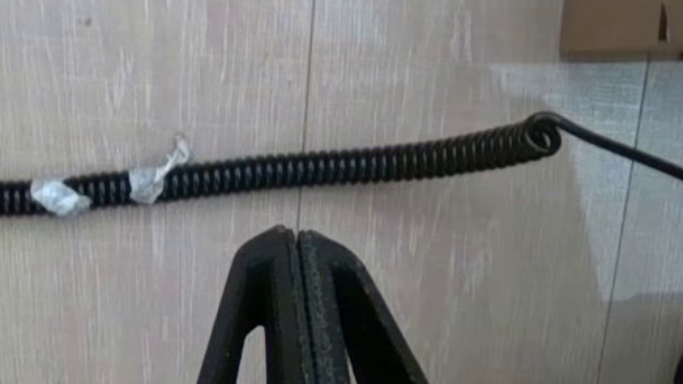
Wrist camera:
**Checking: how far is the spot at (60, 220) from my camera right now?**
Around 49.1 cm.

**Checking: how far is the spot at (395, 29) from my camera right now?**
Around 51.6 cm.

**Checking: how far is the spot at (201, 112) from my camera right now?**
Around 50.4 cm.

